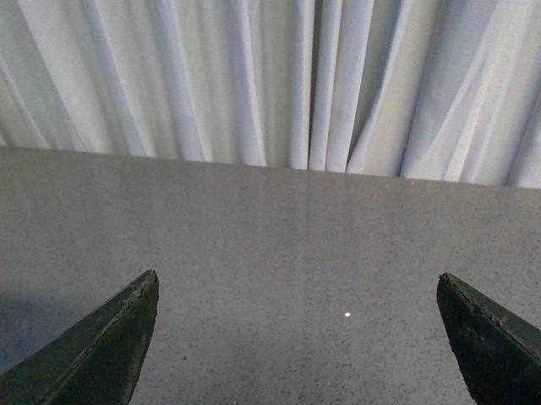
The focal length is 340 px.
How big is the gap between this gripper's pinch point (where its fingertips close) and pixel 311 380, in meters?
0.259

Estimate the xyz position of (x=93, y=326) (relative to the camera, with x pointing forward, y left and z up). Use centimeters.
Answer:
(7.3, 3.9, -2.6)

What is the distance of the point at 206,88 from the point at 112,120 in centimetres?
25.1

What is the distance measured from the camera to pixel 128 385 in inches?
3.27

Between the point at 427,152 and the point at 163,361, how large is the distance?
52.4cm

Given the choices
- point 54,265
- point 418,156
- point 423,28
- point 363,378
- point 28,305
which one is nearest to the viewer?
point 363,378

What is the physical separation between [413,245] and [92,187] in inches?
22.76

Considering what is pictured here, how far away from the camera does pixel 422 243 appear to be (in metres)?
0.479

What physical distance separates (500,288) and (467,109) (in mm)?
285

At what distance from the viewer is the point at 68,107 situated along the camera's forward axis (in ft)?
2.383

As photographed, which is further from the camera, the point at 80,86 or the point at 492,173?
the point at 80,86

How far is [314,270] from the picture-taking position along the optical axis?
440 millimetres

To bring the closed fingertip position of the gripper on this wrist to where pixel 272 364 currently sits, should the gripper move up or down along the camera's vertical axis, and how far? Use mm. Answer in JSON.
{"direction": "down", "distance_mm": 133}

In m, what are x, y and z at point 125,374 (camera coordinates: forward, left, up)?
(0.081, 0.035, -0.041)

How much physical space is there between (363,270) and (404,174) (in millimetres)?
282

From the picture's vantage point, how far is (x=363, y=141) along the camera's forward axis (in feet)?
2.009

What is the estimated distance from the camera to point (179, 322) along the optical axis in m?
0.375

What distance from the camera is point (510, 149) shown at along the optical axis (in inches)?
22.86

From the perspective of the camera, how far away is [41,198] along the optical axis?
0.613 meters

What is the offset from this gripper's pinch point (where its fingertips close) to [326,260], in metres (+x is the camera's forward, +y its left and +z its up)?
(0.355, -0.068, -0.050)

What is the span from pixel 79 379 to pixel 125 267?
16.69 inches

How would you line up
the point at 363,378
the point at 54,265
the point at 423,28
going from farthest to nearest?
the point at 423,28 > the point at 54,265 > the point at 363,378

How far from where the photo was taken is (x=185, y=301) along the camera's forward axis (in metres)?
0.401

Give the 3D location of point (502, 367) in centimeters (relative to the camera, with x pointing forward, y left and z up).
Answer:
(7.4, -5.2, -3.6)

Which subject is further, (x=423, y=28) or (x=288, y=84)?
(x=288, y=84)

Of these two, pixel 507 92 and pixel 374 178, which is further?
pixel 374 178

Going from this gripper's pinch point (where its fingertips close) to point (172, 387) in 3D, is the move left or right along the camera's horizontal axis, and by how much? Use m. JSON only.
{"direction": "left", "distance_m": 0.100}
